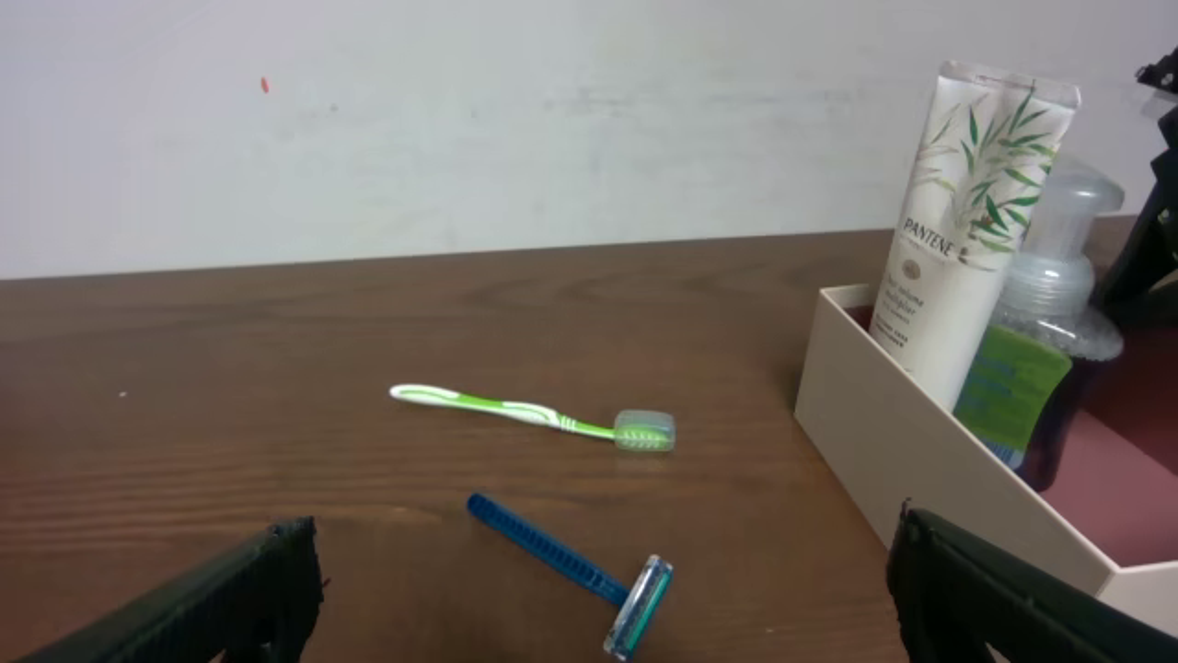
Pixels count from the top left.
<question>A puck slides from the white Pantene tube located at x=958, y=240 horizontally toward the right border of the image. Will it go over the image's central vertical line?
(A) no
(B) yes</question>
<answer>(A) no</answer>
<question>Which way would a fan aimed from the green toothbrush located at x=534, y=415 at the white Pantene tube located at x=958, y=240 push the air, left or right as seen by the camera?
(A) left
(B) right</question>
<answer>(B) right</answer>
<question>Sliding a ruler held flat across the picture from its top edge downward, which of the white Pantene tube located at x=958, y=240 or the green toothbrush located at x=534, y=415 does the ruler reach first?
(A) the green toothbrush
(B) the white Pantene tube</question>
<answer>(B) the white Pantene tube</answer>
